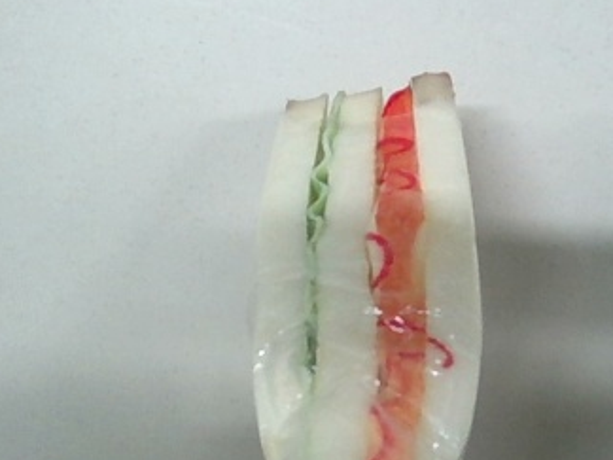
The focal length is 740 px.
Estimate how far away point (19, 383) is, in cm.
26.5
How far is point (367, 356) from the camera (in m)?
0.147
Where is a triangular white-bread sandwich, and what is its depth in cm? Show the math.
Position in the image: (366, 290)
Edge pixels: (254, 350), (479, 350)
Span in the image = 479 - 254 = 225 px
True span: about 4.6 cm
Distance from the camera = focal length * true span / span in the image = 740 * 4.6 / 225 = 15.1 cm
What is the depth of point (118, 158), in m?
0.244
